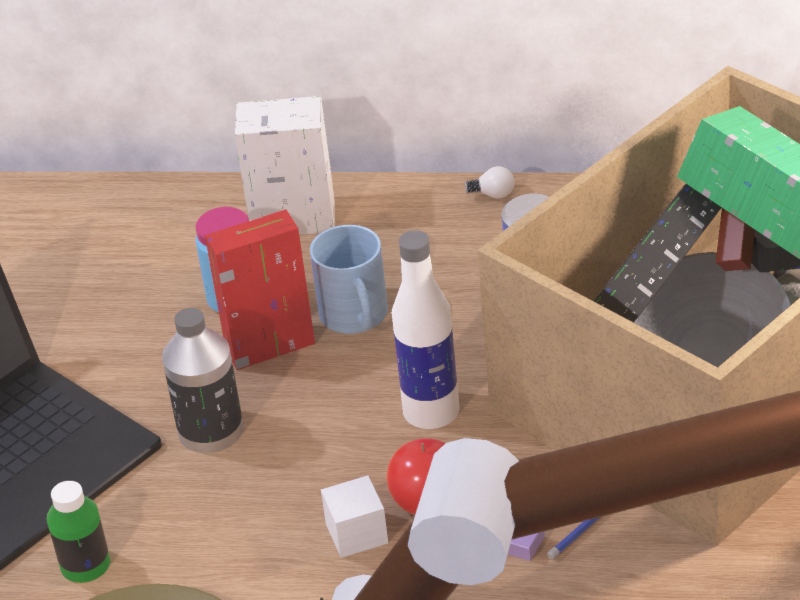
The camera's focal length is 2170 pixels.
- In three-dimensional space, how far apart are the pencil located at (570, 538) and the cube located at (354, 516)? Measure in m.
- Approx. 0.21 m
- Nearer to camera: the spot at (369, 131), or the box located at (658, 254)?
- The box located at (658, 254)
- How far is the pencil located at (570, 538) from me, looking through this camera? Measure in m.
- Approx. 2.13 m
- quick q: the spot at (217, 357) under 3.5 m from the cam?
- Yes
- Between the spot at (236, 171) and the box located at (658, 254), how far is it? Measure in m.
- Approx. 0.70 m
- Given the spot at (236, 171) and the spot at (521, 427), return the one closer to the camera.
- The spot at (521, 427)
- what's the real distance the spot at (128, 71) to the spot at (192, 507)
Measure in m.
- Approx. 0.64 m
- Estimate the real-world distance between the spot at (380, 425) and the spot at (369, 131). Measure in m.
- Approx. 0.49 m
